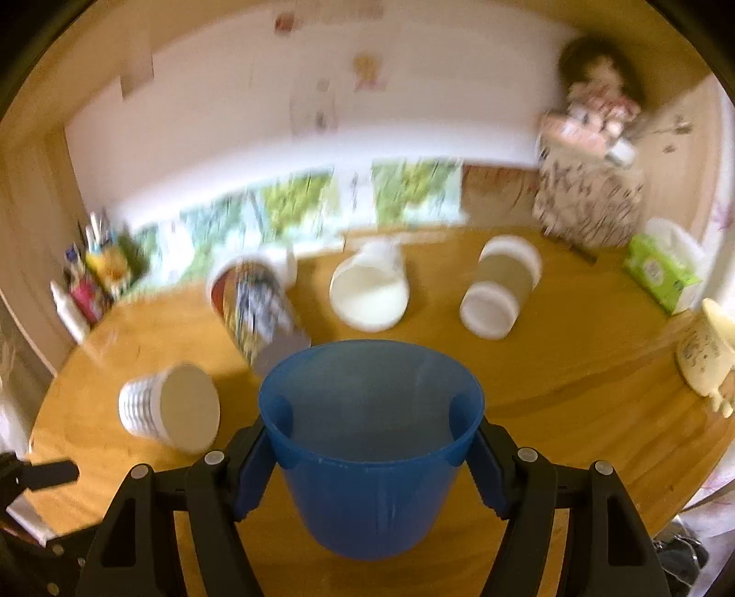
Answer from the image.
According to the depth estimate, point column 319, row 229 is 47 cm from the camera.
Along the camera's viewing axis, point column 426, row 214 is 47 cm out.
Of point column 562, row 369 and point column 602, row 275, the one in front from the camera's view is point column 562, row 369.
